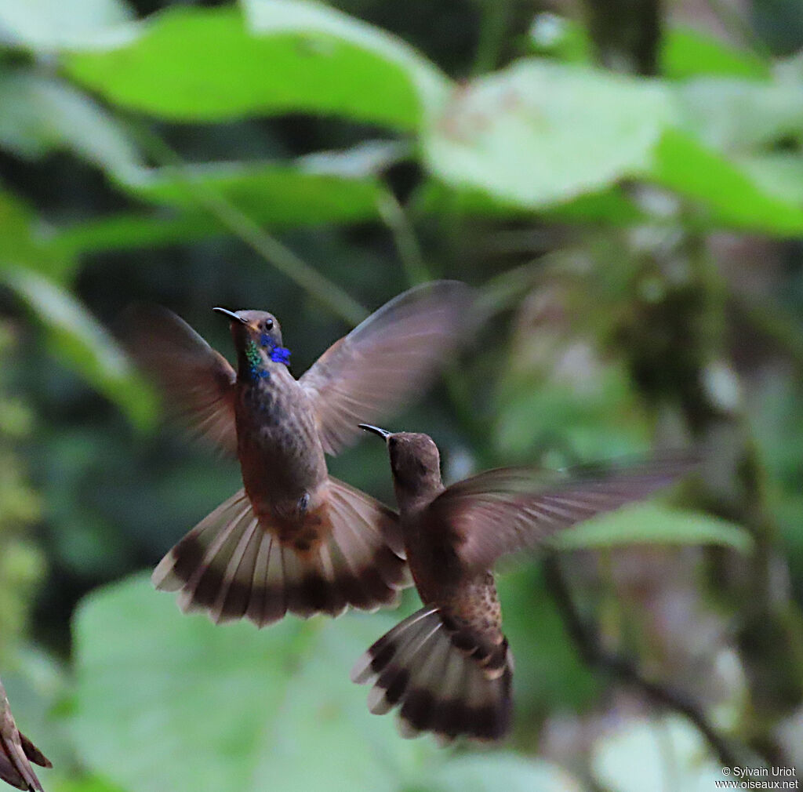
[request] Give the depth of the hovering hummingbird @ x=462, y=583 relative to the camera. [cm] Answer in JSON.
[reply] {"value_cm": 48.4}
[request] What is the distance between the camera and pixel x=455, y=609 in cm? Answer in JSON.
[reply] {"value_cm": 48.4}
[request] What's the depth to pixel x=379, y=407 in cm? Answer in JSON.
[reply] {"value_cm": 52.5}
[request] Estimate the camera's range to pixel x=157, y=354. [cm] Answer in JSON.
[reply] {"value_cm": 47.5}
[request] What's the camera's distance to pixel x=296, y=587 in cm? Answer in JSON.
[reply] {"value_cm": 48.5}
